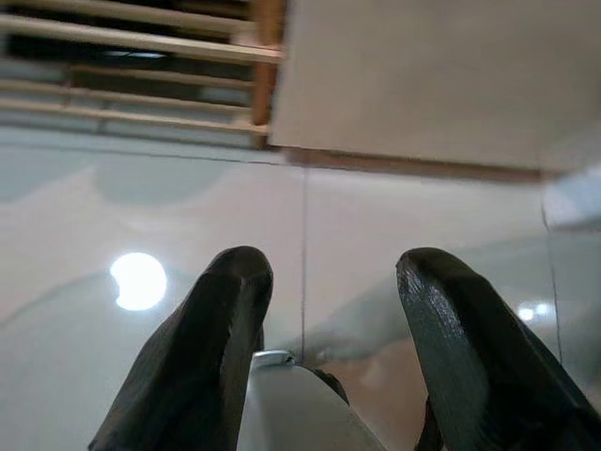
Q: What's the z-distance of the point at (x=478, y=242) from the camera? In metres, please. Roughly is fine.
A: approximately 0.77 metres
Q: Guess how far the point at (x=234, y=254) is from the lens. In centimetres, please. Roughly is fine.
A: approximately 9 centimetres
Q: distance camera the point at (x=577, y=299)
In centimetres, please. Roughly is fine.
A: approximately 78 centimetres
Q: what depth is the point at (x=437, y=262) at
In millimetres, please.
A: approximately 87 millimetres
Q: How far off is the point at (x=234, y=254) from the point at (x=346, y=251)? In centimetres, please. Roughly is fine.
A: approximately 59 centimetres
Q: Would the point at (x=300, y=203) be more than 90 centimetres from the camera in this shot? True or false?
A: false
